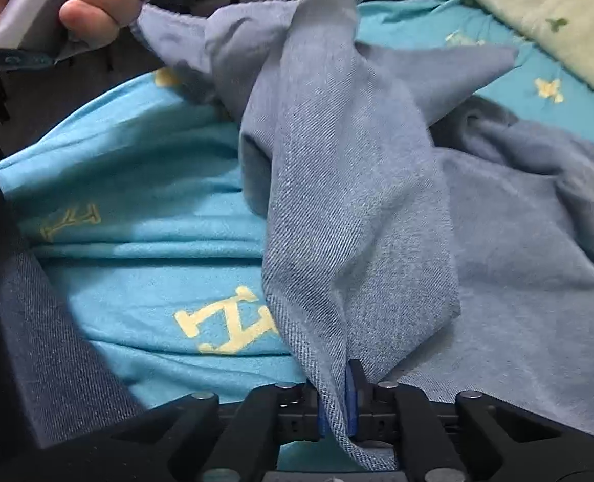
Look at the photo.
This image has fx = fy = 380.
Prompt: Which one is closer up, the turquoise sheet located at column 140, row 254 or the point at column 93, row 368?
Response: the point at column 93, row 368

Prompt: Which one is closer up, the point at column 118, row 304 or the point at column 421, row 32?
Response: the point at column 118, row 304

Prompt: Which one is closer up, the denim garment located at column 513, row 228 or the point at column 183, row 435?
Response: the point at column 183, row 435

